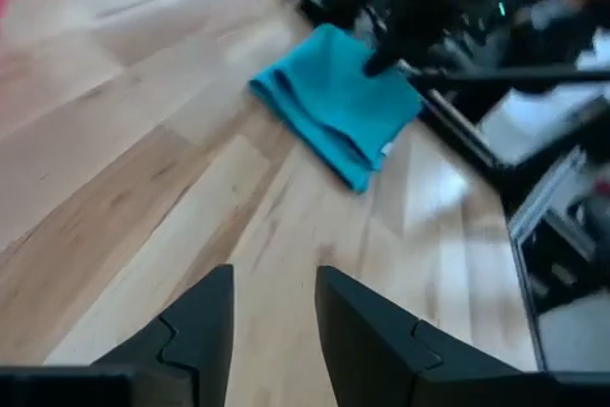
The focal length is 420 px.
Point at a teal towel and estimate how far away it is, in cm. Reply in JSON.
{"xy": [338, 100], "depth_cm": 42.5}
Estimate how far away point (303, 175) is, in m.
0.352
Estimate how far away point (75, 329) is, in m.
0.179
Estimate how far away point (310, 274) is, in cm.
28.7
